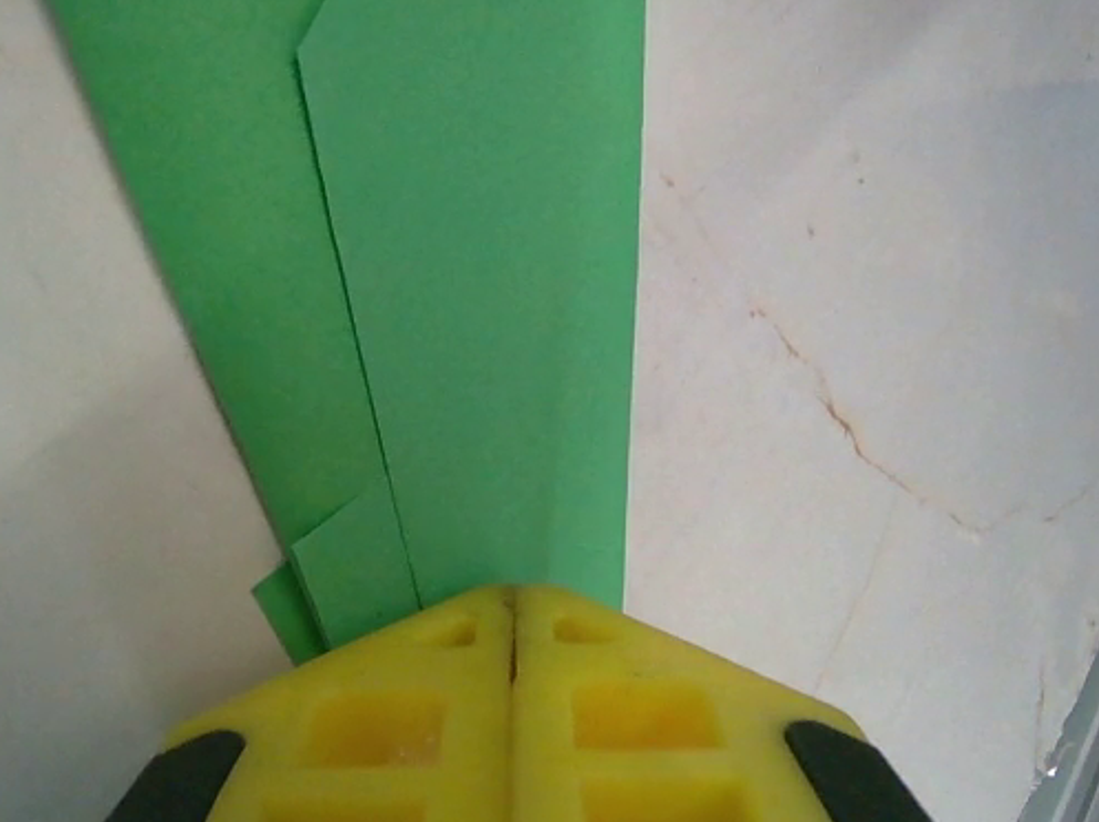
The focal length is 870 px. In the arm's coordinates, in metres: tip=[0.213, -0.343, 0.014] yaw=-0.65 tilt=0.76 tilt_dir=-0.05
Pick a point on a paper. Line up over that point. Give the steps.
Paper: pixel (476, 182)
Going straight down, the gripper lands at: (502, 630)
Offset right in the picture ≈ -0.003 m
Offset up in the picture ≈ 0.049 m
Picture right, in the arm's axes = (cos(yaw), sin(yaw)) = (cos(-0.65), sin(-0.65)) = (0.796, -0.605)
Picture up, in the arm's axes = (-sin(yaw), cos(yaw)) = (0.605, 0.796)
Move = offset right × picture right + offset up × picture up = -0.003 × (0.796, -0.605) + 0.049 × (0.605, 0.796) = (0.027, 0.041) m
New position = tip + move = (0.213, -0.343) + (0.027, 0.041) = (0.240, -0.302) m
Length of the move = √(0.027² + 0.041²) = 0.049 m
Lined up to begin with (within 0.02 m)? 0.049 ≥ 0.02, so no
